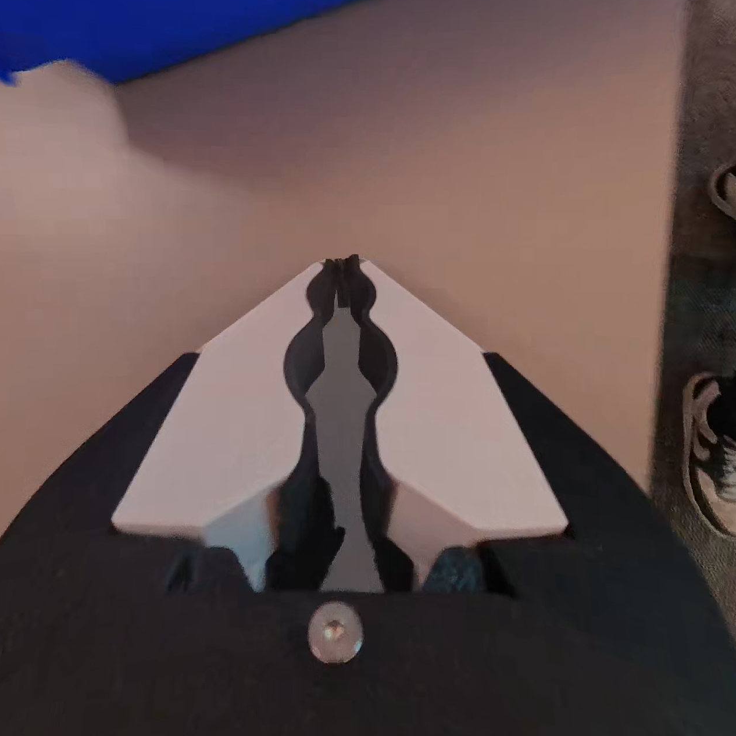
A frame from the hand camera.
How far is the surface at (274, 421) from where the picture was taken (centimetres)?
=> 8.0
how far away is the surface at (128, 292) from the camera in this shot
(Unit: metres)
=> 0.165
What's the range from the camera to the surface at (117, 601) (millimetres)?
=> 58
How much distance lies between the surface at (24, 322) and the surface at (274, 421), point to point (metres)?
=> 0.145
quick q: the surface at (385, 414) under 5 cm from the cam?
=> no
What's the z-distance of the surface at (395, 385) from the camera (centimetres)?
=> 8.9
